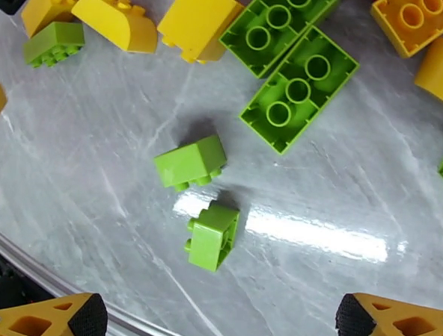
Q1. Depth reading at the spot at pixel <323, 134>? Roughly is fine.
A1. roughly 176 millimeters

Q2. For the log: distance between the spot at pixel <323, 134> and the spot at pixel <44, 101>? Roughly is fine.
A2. roughly 242 millimeters

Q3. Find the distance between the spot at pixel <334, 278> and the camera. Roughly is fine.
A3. roughly 196 millimeters

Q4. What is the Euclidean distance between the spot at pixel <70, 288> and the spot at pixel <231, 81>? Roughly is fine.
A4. roughly 305 millimeters

